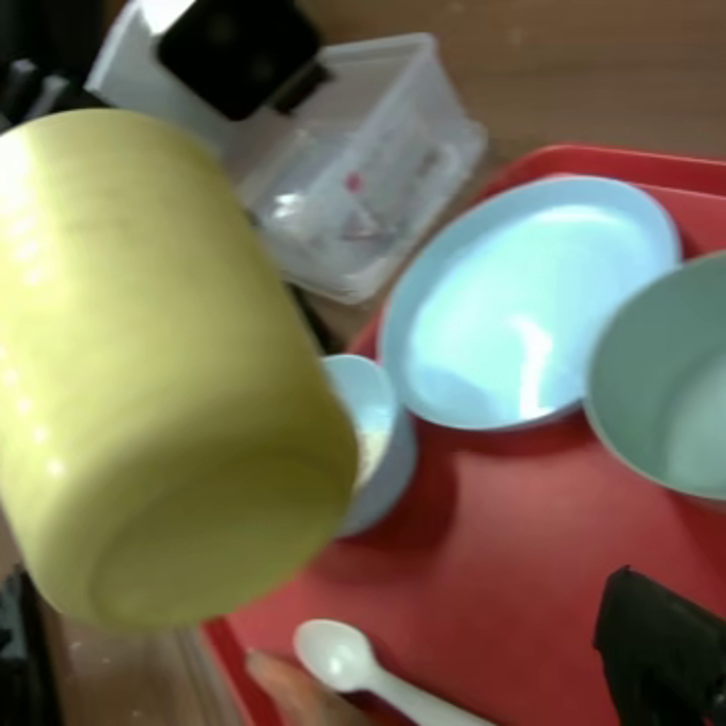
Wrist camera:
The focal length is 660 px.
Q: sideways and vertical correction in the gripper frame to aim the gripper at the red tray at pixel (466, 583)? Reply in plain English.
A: Move 9.1 centimetres to the right and 17.3 centimetres down.
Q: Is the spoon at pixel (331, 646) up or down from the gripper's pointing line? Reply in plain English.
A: In the gripper frame, the vertical direction toward the spoon at pixel (331, 646) is down.
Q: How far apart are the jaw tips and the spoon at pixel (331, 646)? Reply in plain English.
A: The spoon at pixel (331, 646) is 28.8 centimetres away.
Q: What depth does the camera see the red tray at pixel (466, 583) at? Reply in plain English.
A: 33.7 centimetres.
